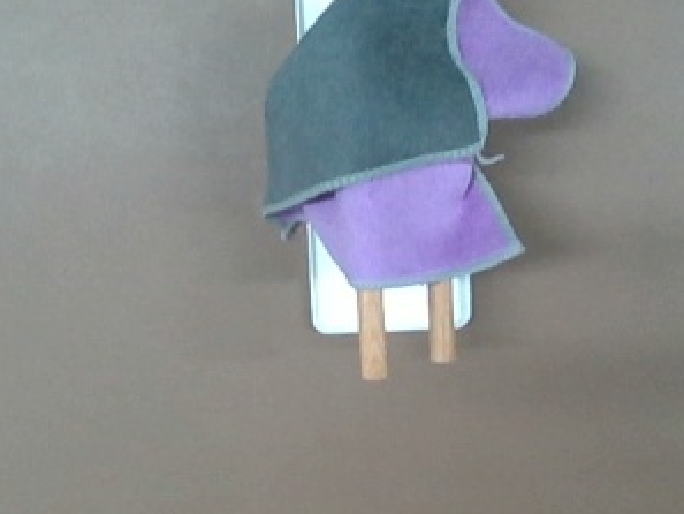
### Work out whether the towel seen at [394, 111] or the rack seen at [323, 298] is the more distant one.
The rack.

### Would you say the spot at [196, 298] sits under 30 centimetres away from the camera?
No.

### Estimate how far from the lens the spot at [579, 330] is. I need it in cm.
59.8 centimetres.

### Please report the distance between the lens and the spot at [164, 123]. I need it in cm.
59.0 centimetres.

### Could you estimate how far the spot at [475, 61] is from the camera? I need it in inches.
18.4 inches.

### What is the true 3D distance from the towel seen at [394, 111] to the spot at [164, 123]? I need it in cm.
19.8 centimetres.

